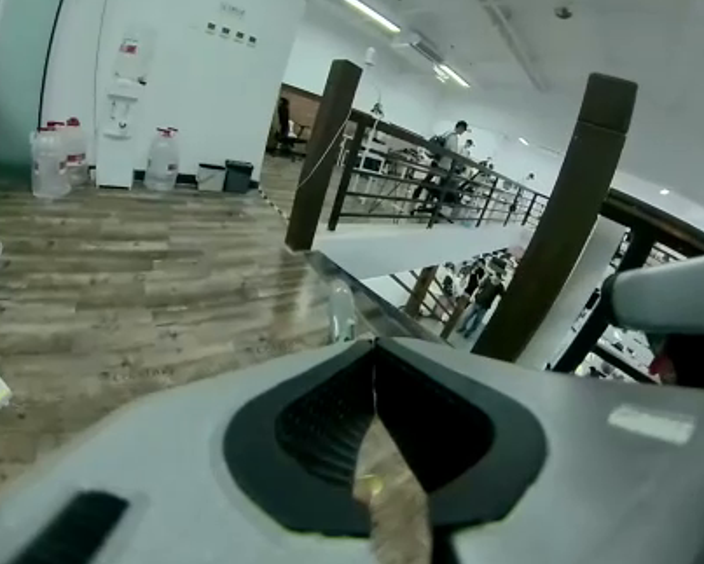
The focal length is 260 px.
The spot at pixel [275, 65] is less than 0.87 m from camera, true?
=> No
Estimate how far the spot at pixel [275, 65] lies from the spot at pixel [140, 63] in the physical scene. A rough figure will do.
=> 1.2 m
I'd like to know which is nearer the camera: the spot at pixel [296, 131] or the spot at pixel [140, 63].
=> The spot at pixel [140, 63]
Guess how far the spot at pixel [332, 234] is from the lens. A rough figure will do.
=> 2.0 m
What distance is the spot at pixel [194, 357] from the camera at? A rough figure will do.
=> 0.9 m
